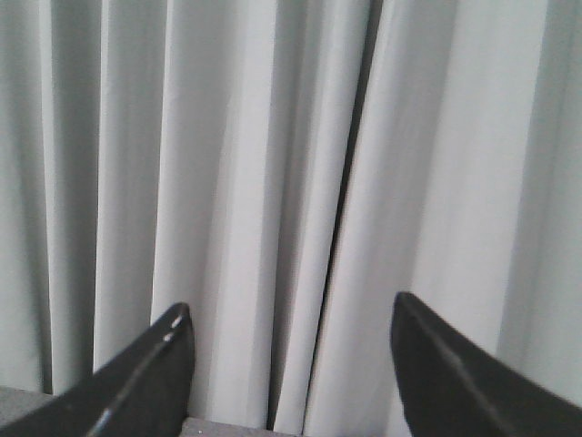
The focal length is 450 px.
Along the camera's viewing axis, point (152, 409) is 3.2 inches out.
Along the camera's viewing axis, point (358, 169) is 22.8 inches out.
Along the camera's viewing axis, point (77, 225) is 26.7 inches out.
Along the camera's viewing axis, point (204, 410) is 27.4 inches out.
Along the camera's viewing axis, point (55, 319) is 26.5 inches out.
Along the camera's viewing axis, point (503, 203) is 22.7 inches out.
